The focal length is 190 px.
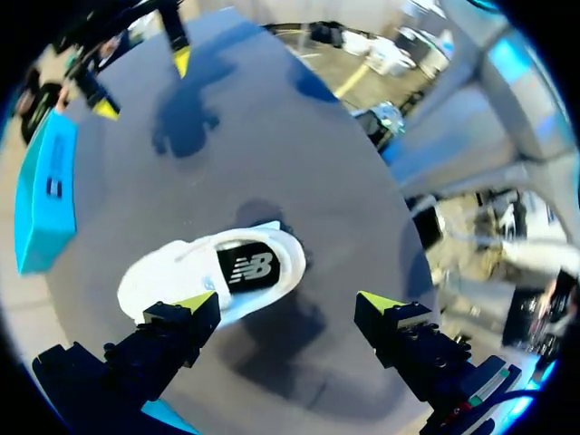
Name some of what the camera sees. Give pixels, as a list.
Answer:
- shoe [186,272]

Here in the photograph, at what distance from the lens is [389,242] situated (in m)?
0.30

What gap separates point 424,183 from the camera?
21.23 inches

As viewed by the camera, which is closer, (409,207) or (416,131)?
(416,131)

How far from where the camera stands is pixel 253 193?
0.922 feet

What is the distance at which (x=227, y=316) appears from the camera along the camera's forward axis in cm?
17.5

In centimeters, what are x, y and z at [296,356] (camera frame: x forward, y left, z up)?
(25.8, -1.4, -22.0)

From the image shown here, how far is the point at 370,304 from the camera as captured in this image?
8.7 centimetres

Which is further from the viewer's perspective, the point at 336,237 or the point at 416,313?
the point at 336,237

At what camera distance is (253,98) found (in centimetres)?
30.2

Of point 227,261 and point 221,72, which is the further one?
point 221,72

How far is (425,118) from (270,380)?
2.575ft

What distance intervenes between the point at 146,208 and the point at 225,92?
26.1 cm

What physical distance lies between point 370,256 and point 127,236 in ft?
1.37

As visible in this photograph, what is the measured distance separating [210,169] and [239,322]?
240 millimetres

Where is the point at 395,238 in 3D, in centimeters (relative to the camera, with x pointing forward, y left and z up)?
(30.0, -18.9, -2.9)

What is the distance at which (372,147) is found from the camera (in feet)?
1.04

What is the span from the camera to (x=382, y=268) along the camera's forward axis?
0.956 ft
